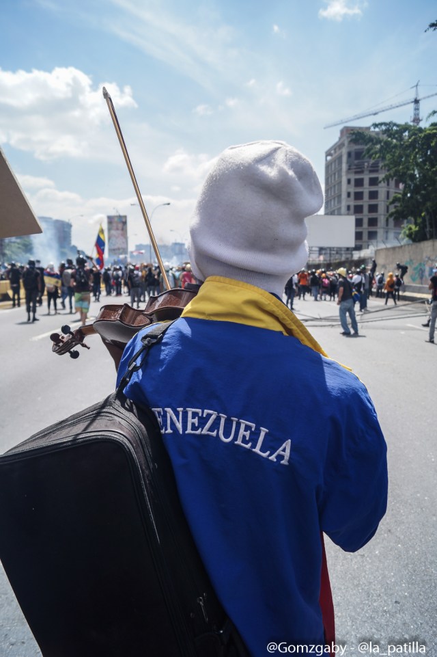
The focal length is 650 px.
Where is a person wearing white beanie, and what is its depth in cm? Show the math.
Location: (261, 407)
Opposite edges: (232, 149), (289, 645)
Size in pixels = √((289 − 232)² + (645 − 149)²) = 499 px
True size ≈ 91.8 cm
Depth = focal length × true size ÷ size in pixels = 650 × 91.8 ÷ 499 = 119.6 cm
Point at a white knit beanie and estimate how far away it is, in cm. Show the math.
Location: (255, 215)
Opposite edges: (228, 277), (285, 143)
Size in pixels = √((285 − 228)² + (277 − 143)²) = 146 px
True size ≈ 27.9 cm
Depth = focal length × true size ÷ size in pixels = 650 × 27.9 ÷ 146 = 124.2 cm
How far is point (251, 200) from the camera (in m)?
1.222
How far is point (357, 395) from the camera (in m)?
1.183
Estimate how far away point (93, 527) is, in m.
1.127
